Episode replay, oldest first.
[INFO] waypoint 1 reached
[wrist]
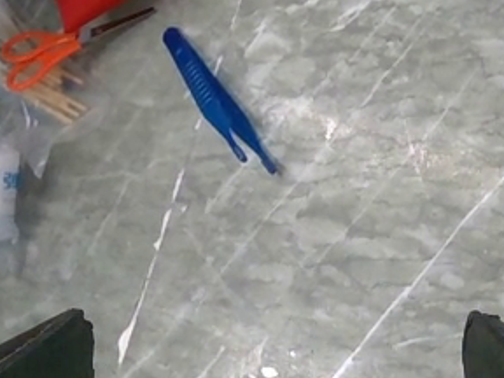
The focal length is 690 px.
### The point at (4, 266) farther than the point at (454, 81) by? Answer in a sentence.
The additional distance from the camera to the point at (4, 266), beyond the point at (454, 81), is 11.2 cm.

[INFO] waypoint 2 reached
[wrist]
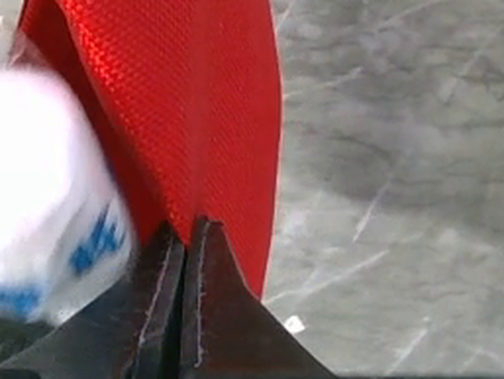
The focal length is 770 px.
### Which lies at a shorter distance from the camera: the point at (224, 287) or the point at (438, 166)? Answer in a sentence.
In the comparison between the point at (224, 287) and the point at (438, 166), the closer to the camera is the point at (224, 287).

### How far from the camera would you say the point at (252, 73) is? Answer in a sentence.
The camera is separated from the point at (252, 73) by 17.2 cm.

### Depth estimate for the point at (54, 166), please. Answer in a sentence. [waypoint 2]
The point at (54, 166) has a depth from the camera of 10.8 cm.

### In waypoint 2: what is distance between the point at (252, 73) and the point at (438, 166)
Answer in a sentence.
The 3D distance between the point at (252, 73) and the point at (438, 166) comes to 17.6 cm.

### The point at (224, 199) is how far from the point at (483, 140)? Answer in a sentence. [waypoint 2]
The Euclidean distance from the point at (483, 140) to the point at (224, 199) measures 19.6 cm.

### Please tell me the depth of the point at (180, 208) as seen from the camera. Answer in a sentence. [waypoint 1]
The point at (180, 208) lies at roughly 36.6 cm from the camera.

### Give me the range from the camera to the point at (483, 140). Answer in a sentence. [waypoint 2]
The z-distance from the camera to the point at (483, 140) is 32.3 cm.

